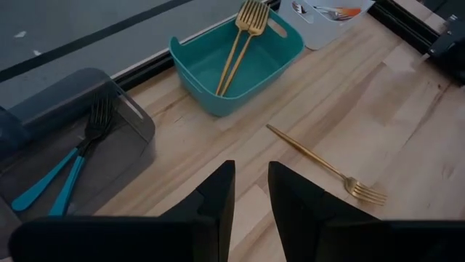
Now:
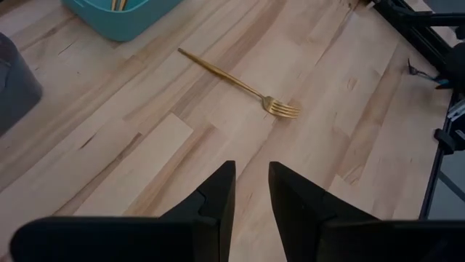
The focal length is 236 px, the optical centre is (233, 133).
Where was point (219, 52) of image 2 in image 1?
[303, 129]
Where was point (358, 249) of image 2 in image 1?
on the gripper
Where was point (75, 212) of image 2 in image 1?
out of view
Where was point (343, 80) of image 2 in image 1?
[436, 166]
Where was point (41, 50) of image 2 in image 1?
[160, 120]
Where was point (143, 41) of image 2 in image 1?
[237, 117]
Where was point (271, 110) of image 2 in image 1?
[353, 193]
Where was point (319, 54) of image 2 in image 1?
[406, 136]
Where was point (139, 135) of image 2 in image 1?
hidden
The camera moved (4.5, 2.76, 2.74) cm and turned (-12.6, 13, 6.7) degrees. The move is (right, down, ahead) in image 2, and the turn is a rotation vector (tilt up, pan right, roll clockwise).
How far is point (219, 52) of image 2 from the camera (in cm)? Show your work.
Same point in image 1: (303, 129)
Lens distortion: small
Corrected for the turn = (303, 129) rotated by (12.6, -13, -6.7) degrees = (245, 72)
Shift in x = 245 - 219 = 26 px
Pixels from centre = 245 - 233 = 12 px
Depth = (focal length * move right - pixels from centre * move ahead) / shift = (236 * 4.5 - 12 * 2.74) / 26 = (1062 - 32.88) / 26 = 1029.12 / 26 = 39.6 cm
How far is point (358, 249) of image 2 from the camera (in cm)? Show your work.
Same point in image 1: it moves with the camera, so can't triangulate
Depth: about 4.5 cm
